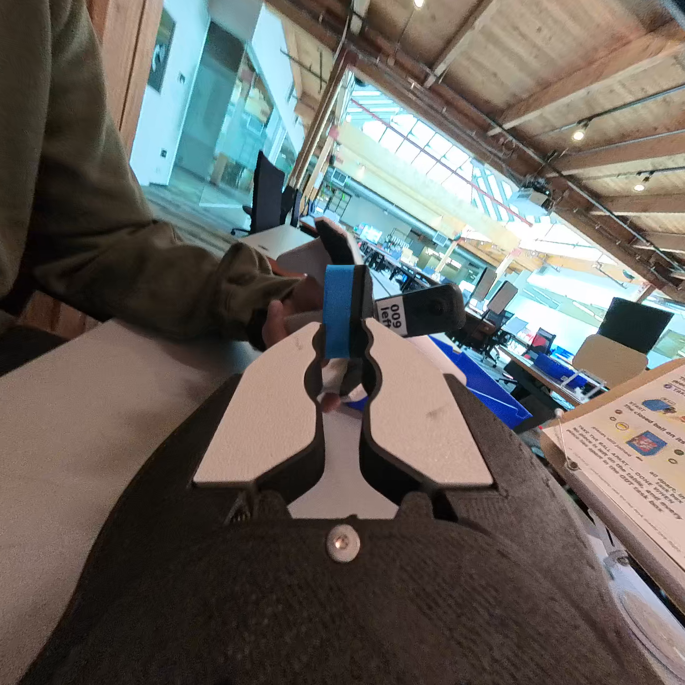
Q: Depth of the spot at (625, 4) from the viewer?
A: Approximately 92.0 inches.
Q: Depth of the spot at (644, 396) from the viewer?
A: Approximately 13.8 inches.
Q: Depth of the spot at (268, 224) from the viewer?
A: Approximately 53.6 inches.
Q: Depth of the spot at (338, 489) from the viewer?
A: Approximately 10.7 inches.
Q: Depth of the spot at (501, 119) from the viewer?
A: Approximately 168.6 inches.
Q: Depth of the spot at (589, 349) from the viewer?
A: Approximately 68.7 inches.
